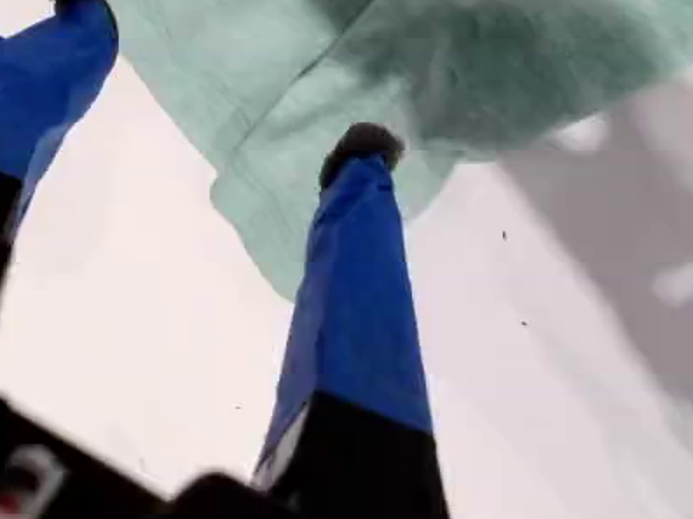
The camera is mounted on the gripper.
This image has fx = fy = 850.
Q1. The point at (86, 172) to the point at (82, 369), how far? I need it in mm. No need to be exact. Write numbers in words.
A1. ninety-five millimetres

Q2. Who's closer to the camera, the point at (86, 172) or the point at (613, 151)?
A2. the point at (613, 151)

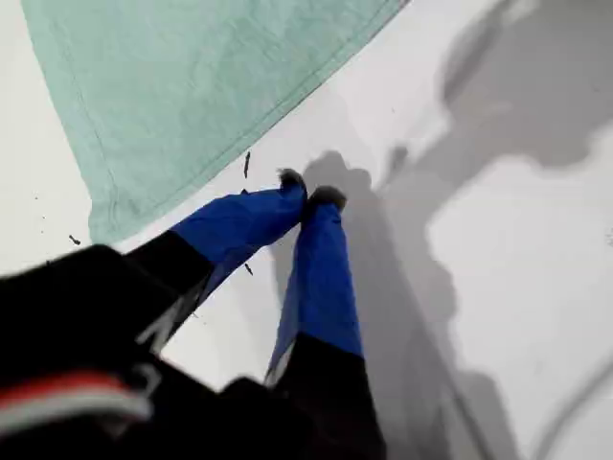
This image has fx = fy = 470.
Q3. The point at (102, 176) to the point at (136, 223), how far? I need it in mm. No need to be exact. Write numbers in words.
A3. thirty-three millimetres

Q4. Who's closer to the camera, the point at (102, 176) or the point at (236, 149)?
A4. the point at (236, 149)

